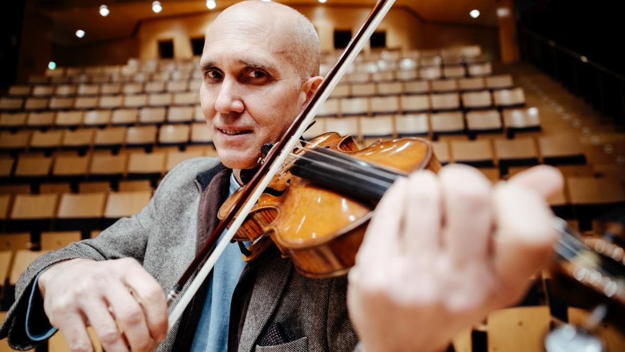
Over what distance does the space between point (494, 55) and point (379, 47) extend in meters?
2.38

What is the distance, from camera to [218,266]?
0.66m

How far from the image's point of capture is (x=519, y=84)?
473 centimetres

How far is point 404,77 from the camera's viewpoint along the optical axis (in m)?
4.59

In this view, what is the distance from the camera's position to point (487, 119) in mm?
3250

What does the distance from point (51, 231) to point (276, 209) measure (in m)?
2.54

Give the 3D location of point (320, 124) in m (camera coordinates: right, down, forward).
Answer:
(0.08, -0.49, 3.18)

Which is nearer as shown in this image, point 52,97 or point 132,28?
point 52,97

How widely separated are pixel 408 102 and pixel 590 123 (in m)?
1.89

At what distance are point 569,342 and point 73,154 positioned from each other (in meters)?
3.96

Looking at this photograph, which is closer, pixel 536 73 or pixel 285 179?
pixel 285 179

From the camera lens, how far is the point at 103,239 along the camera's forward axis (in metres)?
0.68

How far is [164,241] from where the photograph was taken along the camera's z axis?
0.69 meters

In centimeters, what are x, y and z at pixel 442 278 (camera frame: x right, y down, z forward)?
(9, 7, 24)

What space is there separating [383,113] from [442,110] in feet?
2.10

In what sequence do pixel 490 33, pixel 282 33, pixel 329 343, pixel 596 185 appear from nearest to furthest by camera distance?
pixel 329 343 < pixel 282 33 < pixel 596 185 < pixel 490 33

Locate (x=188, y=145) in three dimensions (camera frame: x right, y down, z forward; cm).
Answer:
(-127, -32, 338)

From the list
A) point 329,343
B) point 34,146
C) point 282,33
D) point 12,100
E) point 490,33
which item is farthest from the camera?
point 490,33

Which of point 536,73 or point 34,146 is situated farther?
point 536,73

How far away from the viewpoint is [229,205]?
590mm

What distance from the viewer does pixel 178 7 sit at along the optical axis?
21.4 feet

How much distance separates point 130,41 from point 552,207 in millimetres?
8454

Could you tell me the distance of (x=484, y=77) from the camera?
13.9 feet
